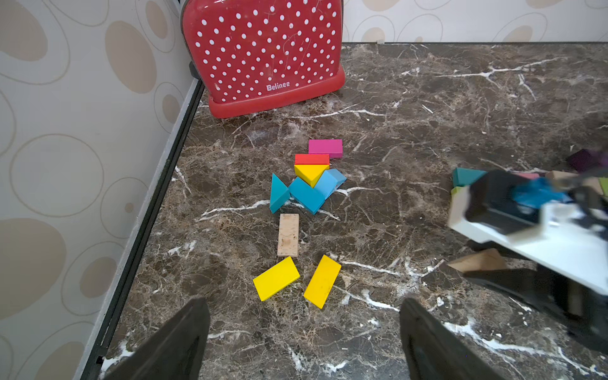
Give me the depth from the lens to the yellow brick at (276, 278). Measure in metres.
The camera is 0.295 metres from the yellow brick at (276, 278).

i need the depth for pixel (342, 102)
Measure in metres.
Roughly 0.437 metres.

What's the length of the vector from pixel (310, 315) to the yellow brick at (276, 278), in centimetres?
About 6.5 centimetres apart.

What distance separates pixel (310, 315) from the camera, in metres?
0.287 metres or so.

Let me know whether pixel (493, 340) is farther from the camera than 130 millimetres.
Yes

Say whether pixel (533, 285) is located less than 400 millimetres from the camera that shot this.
Yes

